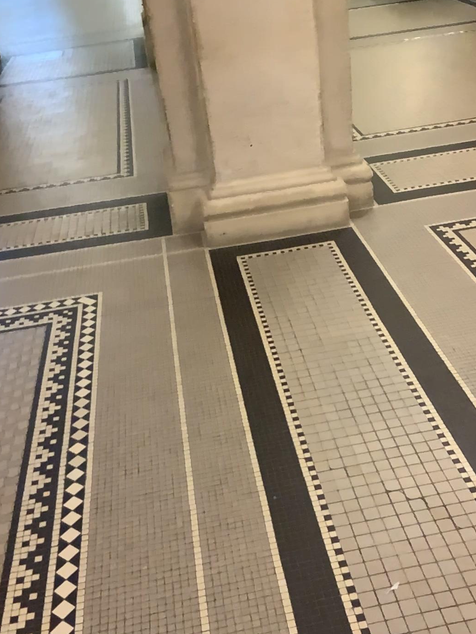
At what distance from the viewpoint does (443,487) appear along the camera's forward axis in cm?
201

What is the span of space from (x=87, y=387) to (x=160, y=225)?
1.39 m

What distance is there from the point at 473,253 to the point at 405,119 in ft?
6.35

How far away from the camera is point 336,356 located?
2.63 m

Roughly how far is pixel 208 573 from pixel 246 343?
3.56 feet

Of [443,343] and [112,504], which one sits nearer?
[112,504]

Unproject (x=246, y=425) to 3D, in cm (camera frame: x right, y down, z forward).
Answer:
(3, 35, 236)

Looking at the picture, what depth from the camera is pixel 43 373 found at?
9.11 feet

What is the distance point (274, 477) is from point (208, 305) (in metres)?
1.10

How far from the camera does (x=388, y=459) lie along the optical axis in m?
2.14

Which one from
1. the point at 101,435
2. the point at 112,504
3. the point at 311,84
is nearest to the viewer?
the point at 112,504

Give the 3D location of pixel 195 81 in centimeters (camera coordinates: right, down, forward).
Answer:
(-20, -108, 342)

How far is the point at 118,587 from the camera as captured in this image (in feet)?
6.09

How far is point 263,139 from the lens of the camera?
3.45 meters

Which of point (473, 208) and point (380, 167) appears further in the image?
point (380, 167)

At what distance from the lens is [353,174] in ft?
11.9

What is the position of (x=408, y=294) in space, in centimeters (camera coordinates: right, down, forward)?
(69, -9, 295)

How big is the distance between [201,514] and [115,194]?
266 cm

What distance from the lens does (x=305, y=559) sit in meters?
1.85

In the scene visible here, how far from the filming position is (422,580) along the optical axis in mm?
1749

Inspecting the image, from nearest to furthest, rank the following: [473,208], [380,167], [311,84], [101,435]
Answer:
[101,435]
[311,84]
[473,208]
[380,167]

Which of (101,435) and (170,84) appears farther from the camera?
(170,84)

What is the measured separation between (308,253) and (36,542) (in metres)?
1.88
